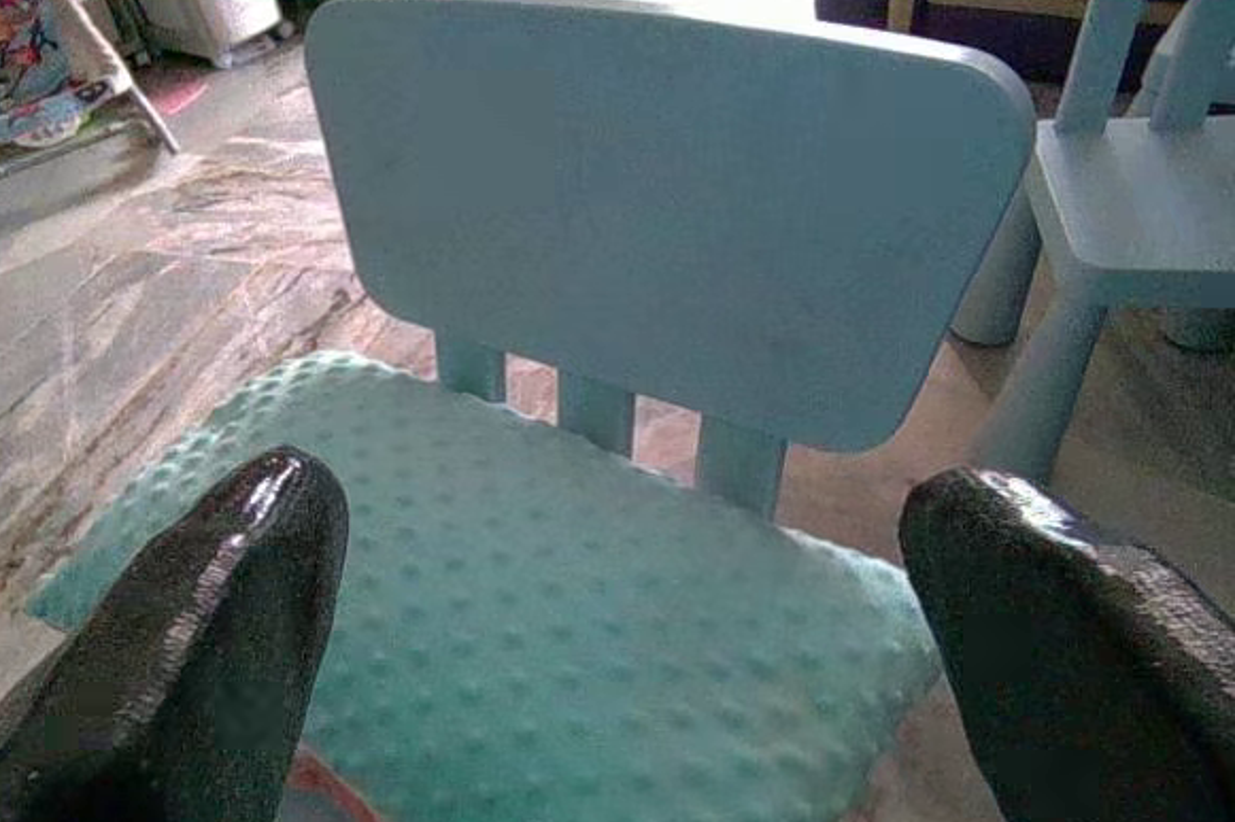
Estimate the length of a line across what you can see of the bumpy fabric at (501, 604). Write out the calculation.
Actual span ≈ 20.3 cm
Edge pixels: (383, 815), (591, 447)
Span in pixels = sqrt((591 - 383)^2 + (815 - 447)^2) = 423 px
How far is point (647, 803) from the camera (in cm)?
32.9
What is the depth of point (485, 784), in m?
0.34
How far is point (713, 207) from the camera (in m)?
0.42
